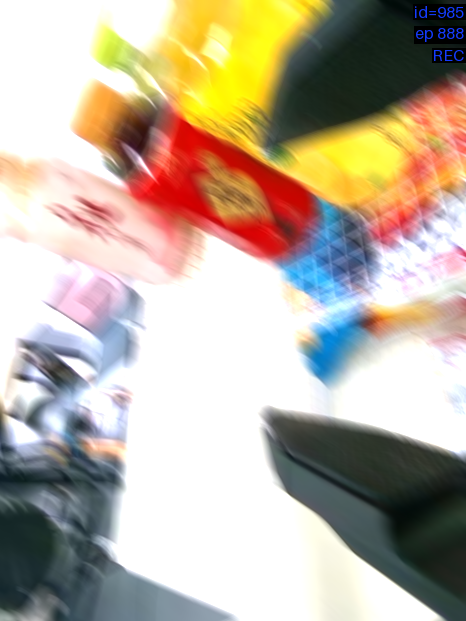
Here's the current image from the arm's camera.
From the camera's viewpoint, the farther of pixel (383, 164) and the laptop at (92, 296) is the laptop at (92, 296).
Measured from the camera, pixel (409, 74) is 7.2 cm away.
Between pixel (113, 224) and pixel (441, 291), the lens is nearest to pixel (113, 224).
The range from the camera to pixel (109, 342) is 127.7 cm.
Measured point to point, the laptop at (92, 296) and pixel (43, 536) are 108.4 cm apart.
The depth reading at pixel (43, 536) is 23.1 cm.
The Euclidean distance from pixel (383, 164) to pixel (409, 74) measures 13.0 cm.
